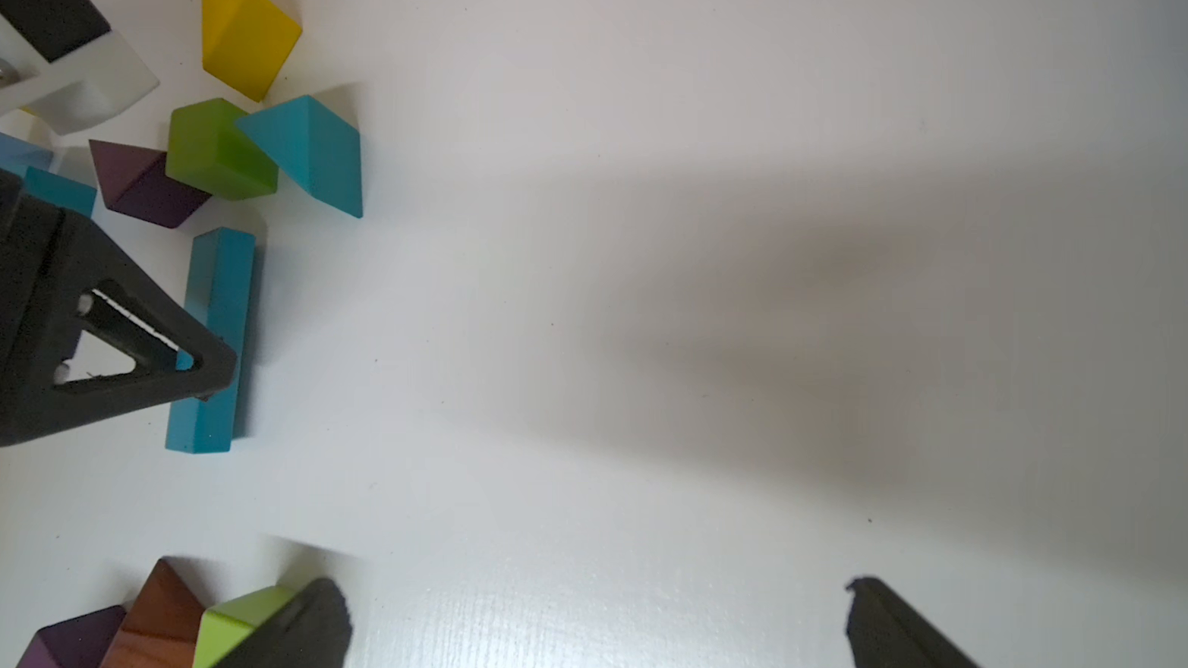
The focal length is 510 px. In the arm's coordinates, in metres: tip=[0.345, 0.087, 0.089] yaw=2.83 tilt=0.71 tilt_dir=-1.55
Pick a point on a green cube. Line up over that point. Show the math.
Green cube: pixel (214, 161)
Where the gripper would land: (649, 534)
Gap right in the picture ≈ -0.177 m
Gap up in the picture ≈ 0.135 m
Picture right, in the arm's axes = (cos(yaw), sin(yaw)) = (cos(2.83), sin(2.83)) = (-0.952, 0.307)
Picture up, in the arm's axes = (-sin(yaw), cos(yaw)) = (-0.307, -0.952)
Move = gap right * picture right + gap up * picture up = -0.177 * (-0.952, 0.307) + 0.135 * (-0.307, -0.952) = (0.127, -0.183) m
New position = tip + move = (0.345, 0.087) + (0.127, -0.183) = (0.472, -0.096) m
Distance to move = sqrt(0.127^2 + (-0.183)^2) = 0.223 m
Lined up before the move (within 0.02 m)? 0.223 >= 0.02, so no
